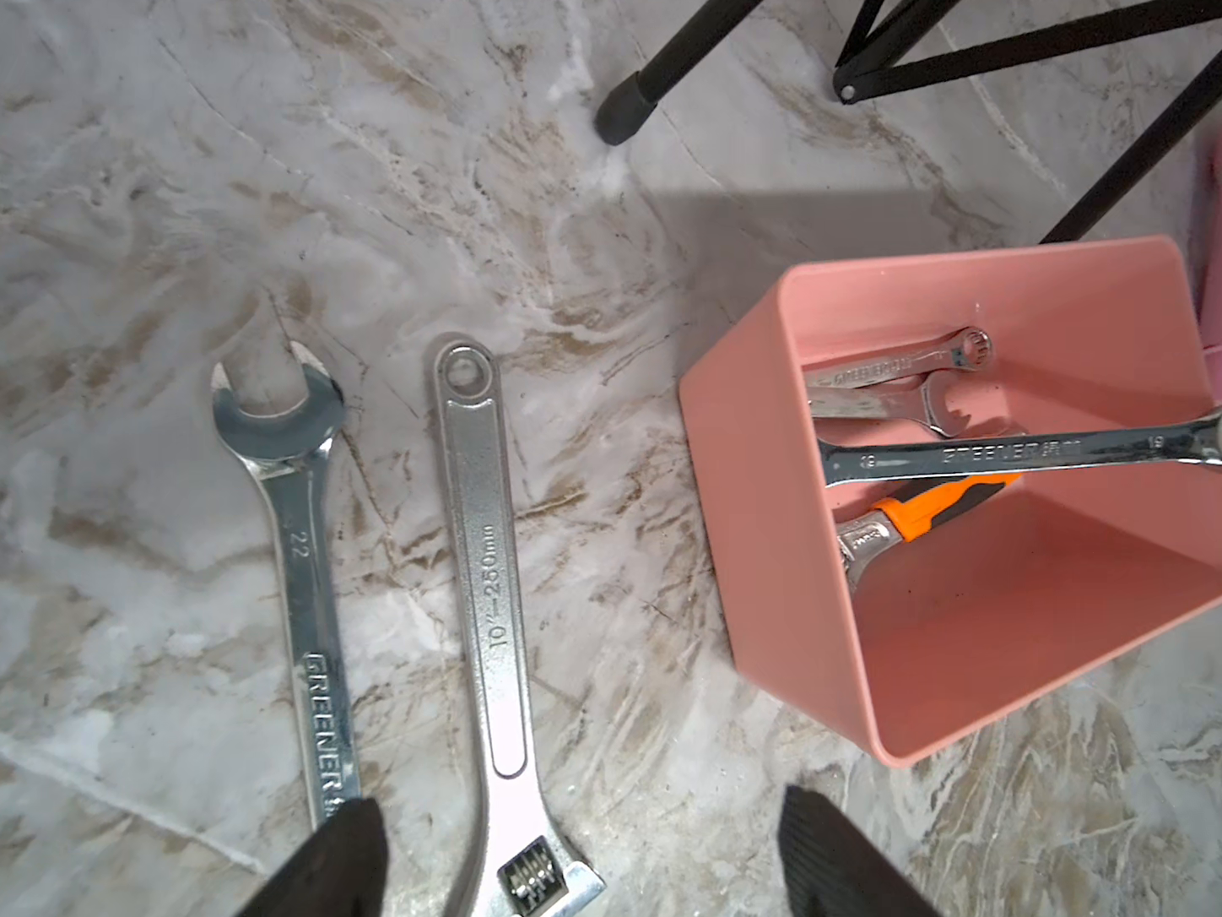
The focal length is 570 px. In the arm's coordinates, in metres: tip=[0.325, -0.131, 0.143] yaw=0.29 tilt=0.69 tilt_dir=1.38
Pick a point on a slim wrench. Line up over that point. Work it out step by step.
Slim wrench: pixel (917, 405)
Going straight down, the gripper lands at: (464, 685)
Gap right in the picture ≈ 0.233 m
Gap up in the picture ≈ 0.123 m
Picture right, in the arm's axes = (cos(yaw), sin(yaw)) = (cos(0.29), sin(0.29)) = (0.958, 0.286)
Picture up, in the arm's axes = (-sin(yaw), cos(yaw)) = (-0.286, 0.958)
Move = gap right · picture right + gap up · picture up = 0.233 · (0.958, 0.286) + 0.123 · (-0.286, 0.958) = (0.188, 0.184) m
Goal = tip + move = (0.325, -0.131) + (0.188, 0.184) = (0.513, 0.053) m
Distance to move = √(0.188² + 0.184²) = 0.263 m
Lined up before the move (within 0.02 m)? 0.263 ≥ 0.02, so no
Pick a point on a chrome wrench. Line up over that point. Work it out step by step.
Chrome wrench: pixel (282, 444)
Going straight down, the gripper lands at: (464, 685)
Gap right in the picture ≈ -0.066 m
Gap up in the picture ≈ 0.081 m
Picture right, in the arm's axes = (cos(yaw), sin(yaw)) = (cos(0.29), sin(0.29)) = (0.958, 0.286)
Picture up, in the arm's axes = (-sin(yaw), cos(yaw)) = (-0.286, 0.958)
Move = gap right · picture right + gap up · picture up = -0.066 · (0.958, 0.286) + 0.081 · (-0.286, 0.958) = (-0.086, 0.059) m
Goal = tip + move = (0.325, -0.131) + (-0.086, 0.059) = (0.239, -0.072) m
Distance to move = √((-0.086)² + 0.059²) = 0.104 m
Lined up before the move (within 0.02 m)? 0.104 ≥ 0.02, so no
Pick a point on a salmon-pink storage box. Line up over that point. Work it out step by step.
Salmon-pink storage box: pixel (1086, 560)
Going straight down, the gripper lands at: (464, 685)
Gap right in the picture ≈ 0.310 m
Gap up in the picture ≈ 0.046 m
Picture right, in the arm's axes = (cos(yaw), sin(yaw)) = (cos(0.29), sin(0.29)) = (0.958, 0.286)
Picture up, in the arm's axes = (-sin(yaw), cos(yaw)) = (-0.286, 0.958)
Move = gap right · picture right + gap up · picture up = 0.310 · (0.958, 0.286) + 0.046 · (-0.286, 0.958) = (0.284, 0.133) m
Goal = tip + move = (0.325, -0.131) + (0.284, 0.133) = (0.609, 0.002) m
Distance to move = √(0.284² + 0.133²) = 0.314 m
Lined up before the move (within 0.02 m)? 0.314 ≥ 0.02, so no
